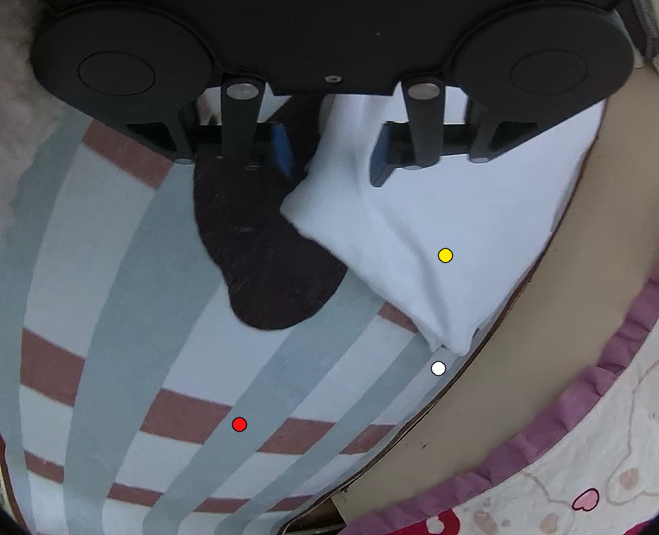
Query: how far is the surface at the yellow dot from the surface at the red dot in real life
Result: 23.6 cm
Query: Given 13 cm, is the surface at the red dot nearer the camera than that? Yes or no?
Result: no
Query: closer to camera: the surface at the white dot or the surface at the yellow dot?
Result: the surface at the yellow dot
